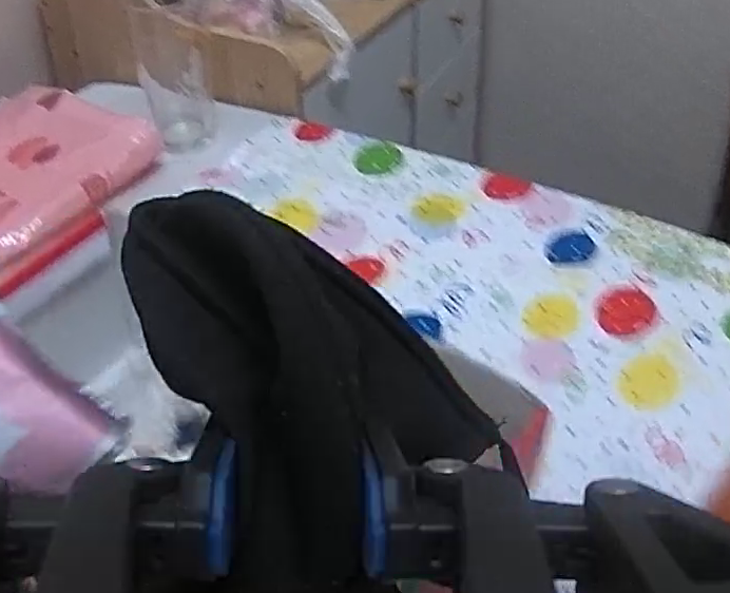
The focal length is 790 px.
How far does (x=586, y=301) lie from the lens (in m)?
0.527

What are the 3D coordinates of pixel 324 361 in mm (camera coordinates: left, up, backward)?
(7, -11, -129)

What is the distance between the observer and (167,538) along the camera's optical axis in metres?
0.099

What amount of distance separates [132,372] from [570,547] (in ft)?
1.359

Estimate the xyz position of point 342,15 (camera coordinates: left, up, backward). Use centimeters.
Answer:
(2.3, 31.5, -84.6)

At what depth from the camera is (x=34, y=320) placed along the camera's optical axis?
40.6 cm

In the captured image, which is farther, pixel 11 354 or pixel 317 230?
pixel 317 230

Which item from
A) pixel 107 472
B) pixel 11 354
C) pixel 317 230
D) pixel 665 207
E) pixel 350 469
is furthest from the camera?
pixel 665 207

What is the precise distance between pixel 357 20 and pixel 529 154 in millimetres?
569

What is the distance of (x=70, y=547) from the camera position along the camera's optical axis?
0.080 m

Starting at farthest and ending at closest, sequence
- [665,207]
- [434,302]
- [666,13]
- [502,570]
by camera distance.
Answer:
[665,207], [666,13], [434,302], [502,570]

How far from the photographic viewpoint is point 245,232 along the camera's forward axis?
5.43 inches

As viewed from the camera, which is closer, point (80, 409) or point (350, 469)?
point (350, 469)

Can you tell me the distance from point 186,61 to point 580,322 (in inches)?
15.75

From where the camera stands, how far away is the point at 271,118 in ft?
2.354

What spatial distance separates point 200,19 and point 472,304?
1.360ft

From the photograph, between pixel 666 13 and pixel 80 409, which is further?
pixel 666 13

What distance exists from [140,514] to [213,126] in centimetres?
62.8

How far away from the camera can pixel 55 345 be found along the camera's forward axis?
1.409 ft

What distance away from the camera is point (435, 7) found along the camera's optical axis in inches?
38.97

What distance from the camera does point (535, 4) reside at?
3.798 feet

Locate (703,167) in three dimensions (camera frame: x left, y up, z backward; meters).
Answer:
(-0.554, 0.202, -1.190)

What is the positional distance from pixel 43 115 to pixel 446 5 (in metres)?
0.590
